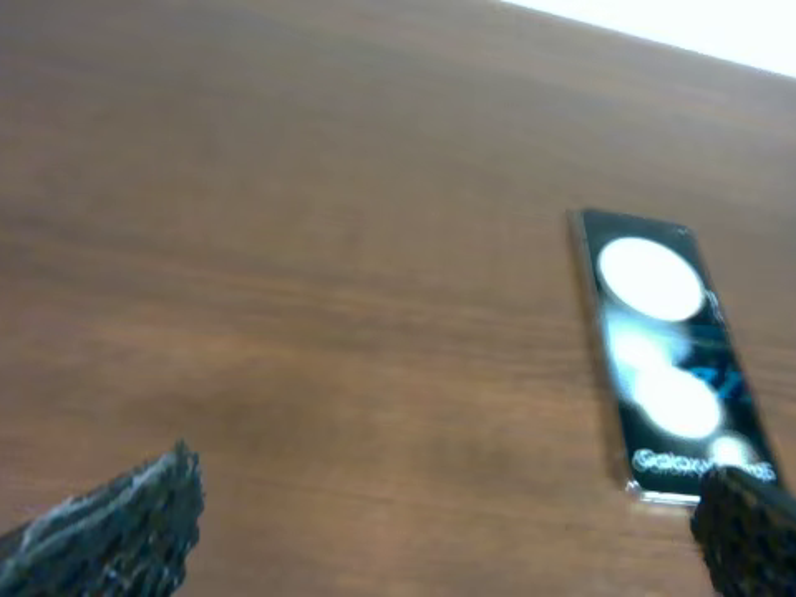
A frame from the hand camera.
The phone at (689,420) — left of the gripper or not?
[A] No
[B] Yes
[A]
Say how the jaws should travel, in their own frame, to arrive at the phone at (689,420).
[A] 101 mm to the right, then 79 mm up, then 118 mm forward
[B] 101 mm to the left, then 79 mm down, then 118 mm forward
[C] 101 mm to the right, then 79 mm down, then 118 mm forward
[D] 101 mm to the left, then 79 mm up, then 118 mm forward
[C]
